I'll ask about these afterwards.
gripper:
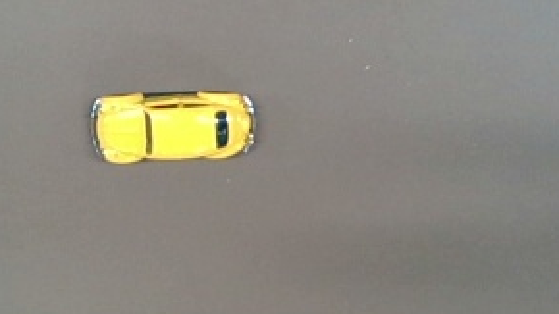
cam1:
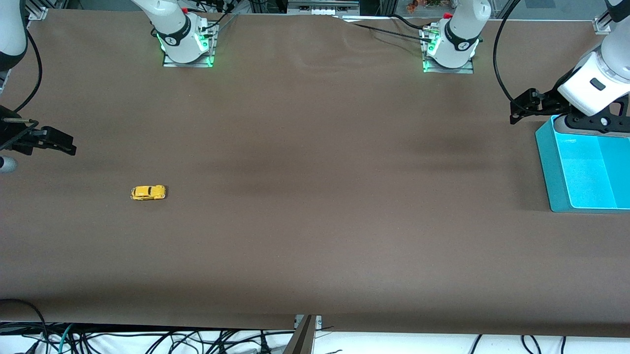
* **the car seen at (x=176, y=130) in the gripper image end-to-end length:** 0.11m
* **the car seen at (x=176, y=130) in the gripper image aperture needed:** 0.04m
